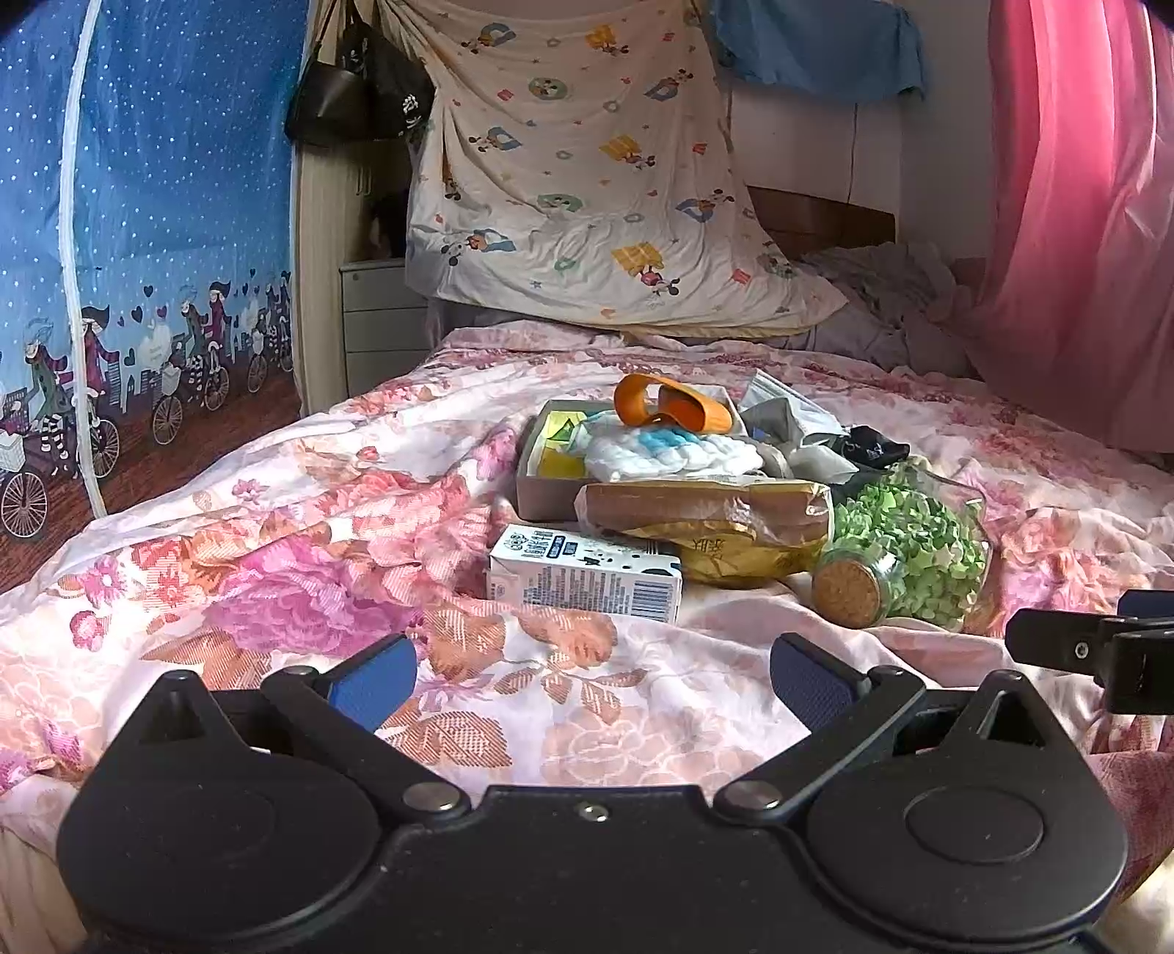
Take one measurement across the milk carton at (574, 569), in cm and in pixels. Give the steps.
True size ≈ 11.2 cm
Endpoints: (491, 559), (682, 584)
Size in the image = sqrt((682 - 491)^2 + (584 - 559)^2) = 193 px
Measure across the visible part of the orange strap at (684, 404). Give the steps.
True size ≈ 10.1 cm
Endpoints: (613, 397), (730, 410)
Size in the image = sqrt((730 - 613)^2 + (410 - 397)^2) = 118 px
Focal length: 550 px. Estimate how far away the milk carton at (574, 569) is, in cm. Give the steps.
Depth = focal length * true size / size in the image = 550 * 11.2 / 193 = 31.9 cm
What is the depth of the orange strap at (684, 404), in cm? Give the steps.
Depth = focal length * true size / size in the image = 550 * 10.1 / 118 = 47.1 cm
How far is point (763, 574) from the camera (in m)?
0.332
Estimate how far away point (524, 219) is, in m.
1.309
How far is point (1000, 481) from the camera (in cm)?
52.5
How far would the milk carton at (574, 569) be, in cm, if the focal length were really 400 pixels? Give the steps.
Depth = focal length * true size / size in the image = 400 * 11.2 / 193 = 23.2 cm
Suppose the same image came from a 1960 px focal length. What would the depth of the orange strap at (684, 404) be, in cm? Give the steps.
Depth = focal length * true size / size in the image = 1960 * 10.1 / 118 = 167.8 cm
